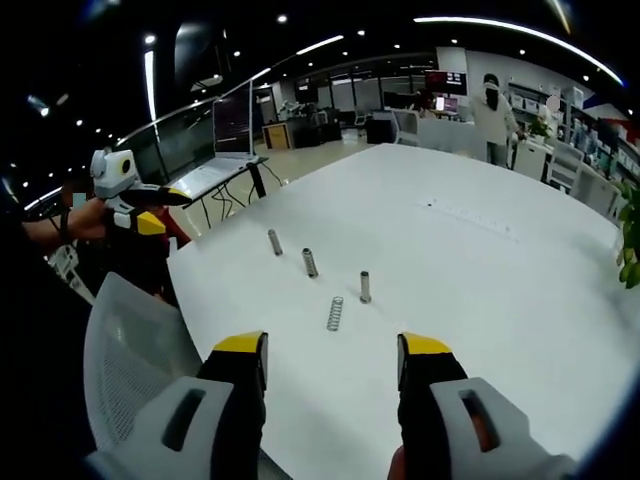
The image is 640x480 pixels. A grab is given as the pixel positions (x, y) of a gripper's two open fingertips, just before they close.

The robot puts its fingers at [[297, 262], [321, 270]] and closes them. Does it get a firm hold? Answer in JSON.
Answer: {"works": true}

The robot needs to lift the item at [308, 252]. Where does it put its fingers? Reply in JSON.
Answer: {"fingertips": [[293, 272], [325, 256]]}

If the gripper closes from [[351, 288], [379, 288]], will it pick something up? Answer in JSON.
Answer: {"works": true}

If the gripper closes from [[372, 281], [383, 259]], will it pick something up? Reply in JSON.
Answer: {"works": false, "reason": "misses"}

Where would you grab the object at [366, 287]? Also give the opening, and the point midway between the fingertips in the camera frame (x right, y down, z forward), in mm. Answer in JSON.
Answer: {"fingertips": [[359, 297], [371, 280]], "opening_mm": 34, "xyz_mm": [53, 62, 293]}

